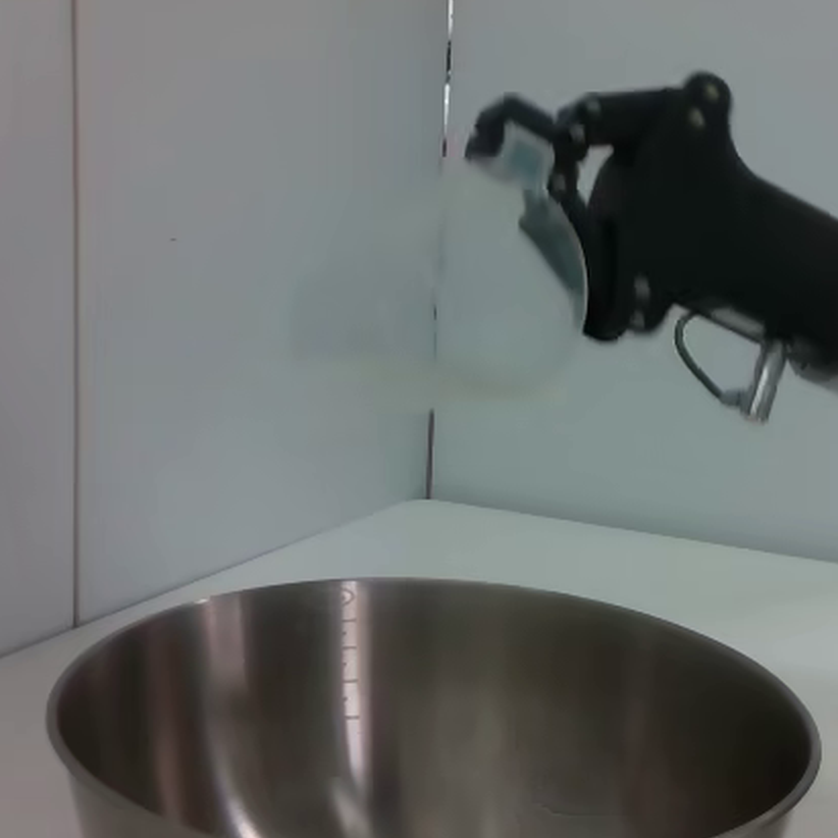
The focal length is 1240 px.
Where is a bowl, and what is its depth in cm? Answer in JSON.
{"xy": [429, 747], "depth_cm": 47.1}
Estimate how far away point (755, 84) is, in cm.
90.8
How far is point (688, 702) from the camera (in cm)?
43.2
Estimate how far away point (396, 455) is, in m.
0.986
